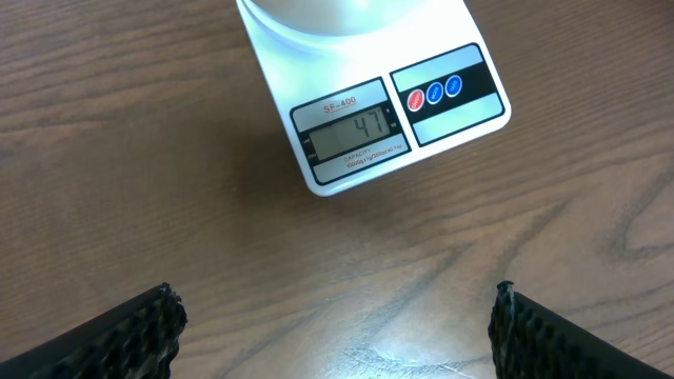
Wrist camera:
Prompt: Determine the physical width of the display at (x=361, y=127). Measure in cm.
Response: 2.0 cm

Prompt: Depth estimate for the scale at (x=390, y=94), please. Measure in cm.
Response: 23.2 cm

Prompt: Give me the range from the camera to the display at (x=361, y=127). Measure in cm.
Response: 22.8 cm

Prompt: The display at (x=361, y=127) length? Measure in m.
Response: 0.050 m

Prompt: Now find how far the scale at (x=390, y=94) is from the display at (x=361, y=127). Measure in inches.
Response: 1.2 in

